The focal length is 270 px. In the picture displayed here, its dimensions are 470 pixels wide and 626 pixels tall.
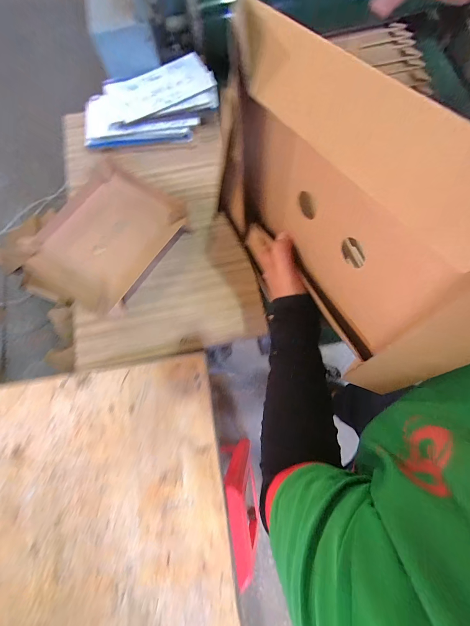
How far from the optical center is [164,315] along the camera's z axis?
1.958 ft

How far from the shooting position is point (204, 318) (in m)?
0.598

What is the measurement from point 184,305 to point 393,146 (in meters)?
0.496

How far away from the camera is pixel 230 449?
113.9 centimetres

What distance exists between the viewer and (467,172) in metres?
0.132

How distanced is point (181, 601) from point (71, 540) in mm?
223

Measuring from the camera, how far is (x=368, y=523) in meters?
0.150

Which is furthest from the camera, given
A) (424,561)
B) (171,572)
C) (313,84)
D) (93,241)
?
(93,241)

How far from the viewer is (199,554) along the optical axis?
0.474m

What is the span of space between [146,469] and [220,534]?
173 millimetres

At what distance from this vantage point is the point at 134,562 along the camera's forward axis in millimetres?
471

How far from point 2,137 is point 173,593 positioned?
240.4cm

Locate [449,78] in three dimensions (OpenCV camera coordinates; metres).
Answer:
(0.598, -0.655, 0.754)

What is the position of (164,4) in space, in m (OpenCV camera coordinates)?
(-0.177, -0.777, 0.680)

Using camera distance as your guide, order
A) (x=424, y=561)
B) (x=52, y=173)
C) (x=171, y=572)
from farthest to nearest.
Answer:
1. (x=52, y=173)
2. (x=171, y=572)
3. (x=424, y=561)

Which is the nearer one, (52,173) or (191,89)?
(191,89)

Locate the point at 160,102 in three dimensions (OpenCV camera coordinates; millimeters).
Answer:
(-179, -509, 652)

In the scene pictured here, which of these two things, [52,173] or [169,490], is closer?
[169,490]

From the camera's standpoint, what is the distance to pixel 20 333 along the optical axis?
138.5 centimetres

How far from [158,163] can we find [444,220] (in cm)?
70.9

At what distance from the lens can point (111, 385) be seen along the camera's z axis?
546 millimetres

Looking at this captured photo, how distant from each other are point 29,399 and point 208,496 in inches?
15.67

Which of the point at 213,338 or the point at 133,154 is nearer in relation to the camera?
the point at 213,338
